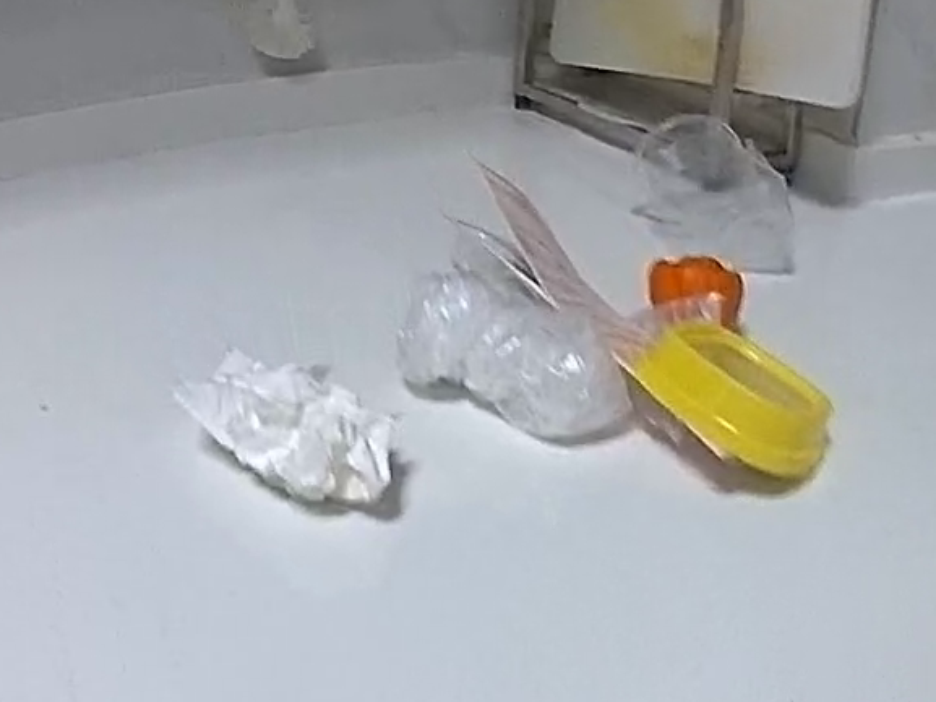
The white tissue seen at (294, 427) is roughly 38 millimeters across.
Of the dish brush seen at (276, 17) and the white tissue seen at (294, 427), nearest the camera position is the white tissue.
